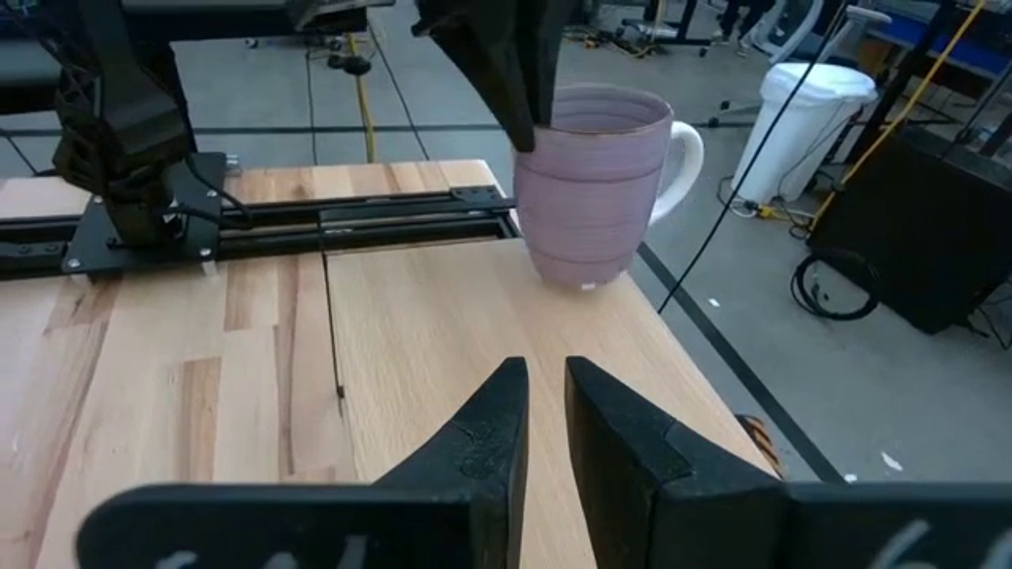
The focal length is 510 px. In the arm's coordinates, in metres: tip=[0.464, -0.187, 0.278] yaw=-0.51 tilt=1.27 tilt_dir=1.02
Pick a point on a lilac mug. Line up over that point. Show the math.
Lilac mug: pixel (593, 180)
Where the gripper would land: below the picture
Offset right in the picture ≈ 0.037 m
Offset up in the picture ≈ 0.153 m
Picture right, in the arm's axes = (cos(yaw), sin(yaw)) = (cos(-0.51), sin(-0.51)) = (0.873, -0.488)
Picture up, in the arm's axes = (-sin(yaw), cos(yaw)) = (0.488, 0.873)
Move = offset right × picture right + offset up × picture up = 0.037 × (0.873, -0.488) + 0.153 × (0.488, 0.873) = (0.107, 0.116) m
New position = tip + move = (0.464, -0.187) + (0.107, 0.116) = (0.571, -0.071) m
Distance to move = √(0.107² + 0.116²) = 0.158 m
Already lined up (within 0.02 m)? 0.158 ≥ 0.02, so no
